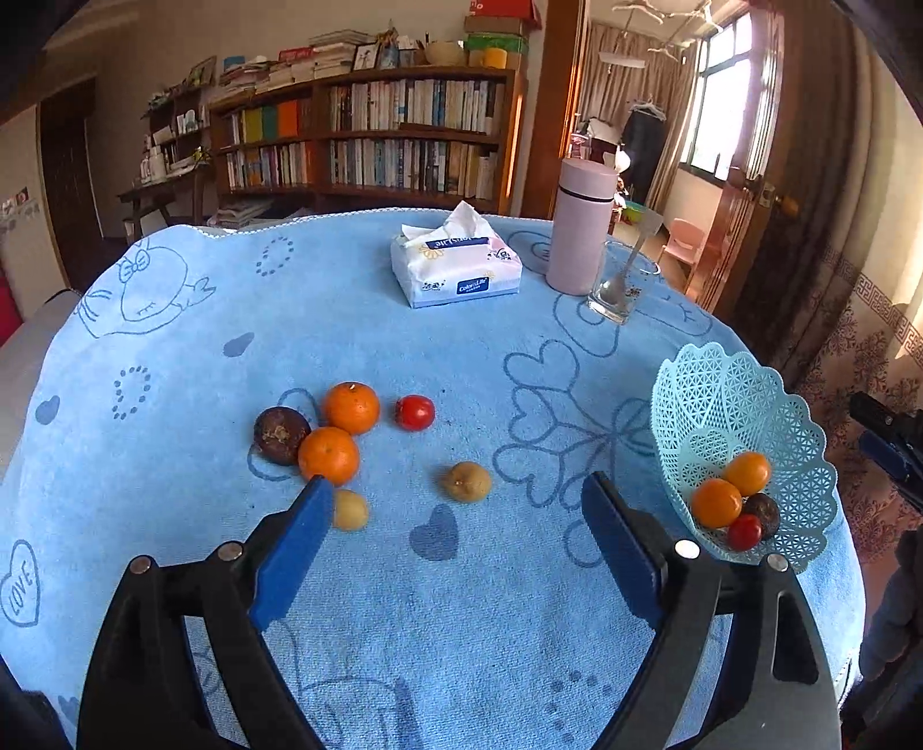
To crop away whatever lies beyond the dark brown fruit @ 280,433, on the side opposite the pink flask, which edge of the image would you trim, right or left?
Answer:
left
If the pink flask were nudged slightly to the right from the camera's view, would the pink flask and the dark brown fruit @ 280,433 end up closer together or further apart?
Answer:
further apart
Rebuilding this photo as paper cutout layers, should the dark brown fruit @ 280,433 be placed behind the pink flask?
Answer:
no
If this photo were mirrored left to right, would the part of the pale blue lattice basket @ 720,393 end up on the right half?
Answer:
no
